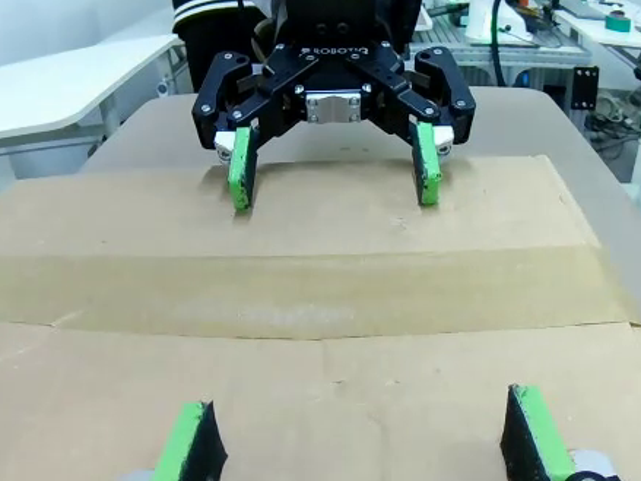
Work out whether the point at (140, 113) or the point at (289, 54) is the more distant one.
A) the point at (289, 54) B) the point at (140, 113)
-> B)
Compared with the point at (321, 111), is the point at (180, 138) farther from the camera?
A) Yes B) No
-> A)
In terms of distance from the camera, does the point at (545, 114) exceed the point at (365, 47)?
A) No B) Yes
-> B)
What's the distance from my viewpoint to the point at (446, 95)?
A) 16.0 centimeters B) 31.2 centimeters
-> B)
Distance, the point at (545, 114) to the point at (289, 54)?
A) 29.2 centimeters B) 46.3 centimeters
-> B)
